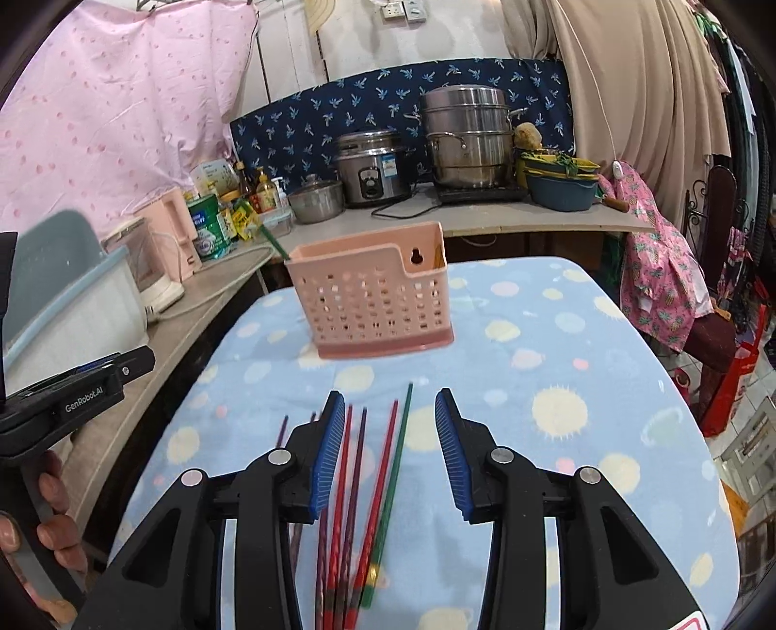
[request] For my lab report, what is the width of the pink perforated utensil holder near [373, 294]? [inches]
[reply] It's about 7.1 in across.
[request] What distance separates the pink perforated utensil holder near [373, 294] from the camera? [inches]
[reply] Its depth is about 13.6 in.
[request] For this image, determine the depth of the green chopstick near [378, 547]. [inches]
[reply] It's roughly 7.6 in from the lens.
